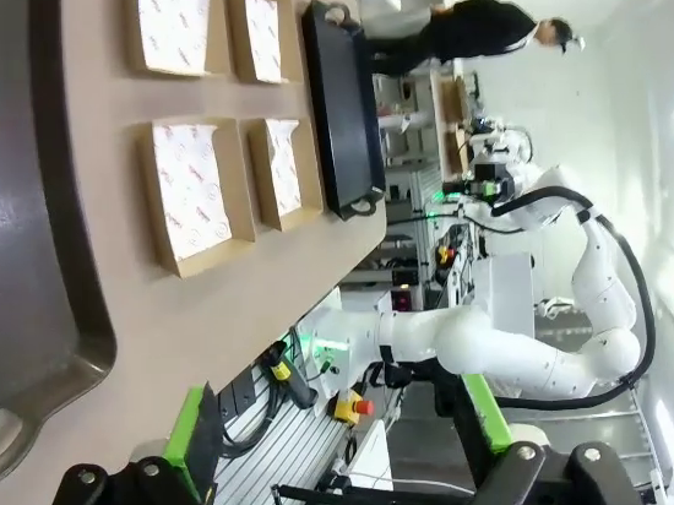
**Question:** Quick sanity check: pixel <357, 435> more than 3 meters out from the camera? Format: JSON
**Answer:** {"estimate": false}

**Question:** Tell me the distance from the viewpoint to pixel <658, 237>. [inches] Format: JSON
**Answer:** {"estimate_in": 129.7}

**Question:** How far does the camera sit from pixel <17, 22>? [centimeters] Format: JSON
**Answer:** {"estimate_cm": 23.6}

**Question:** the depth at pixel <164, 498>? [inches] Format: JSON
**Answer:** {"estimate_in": 3.2}

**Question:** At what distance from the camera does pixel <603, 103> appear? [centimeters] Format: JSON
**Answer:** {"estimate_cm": 396.9}

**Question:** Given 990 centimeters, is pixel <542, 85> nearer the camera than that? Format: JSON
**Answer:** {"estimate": true}

